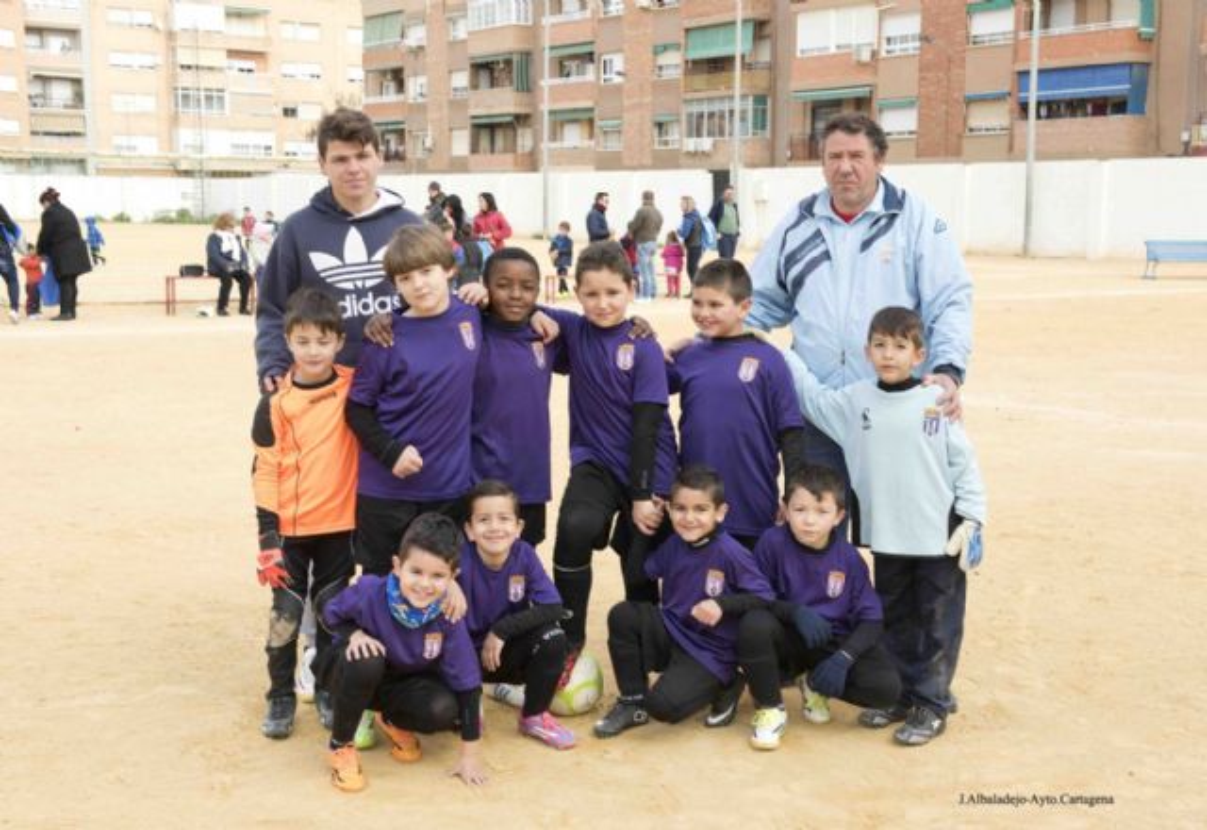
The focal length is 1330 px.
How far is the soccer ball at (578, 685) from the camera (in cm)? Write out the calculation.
Edges: (591, 653), (554, 714)
Physical span ~ 28.1 cm
Span in pixels = sqrt((591 - 554)**2 + (714 - 653)**2) = 71 px
Distance = focal length * physical span / span in pixels = 1330 * 28.1 / 71 = 526.4 cm
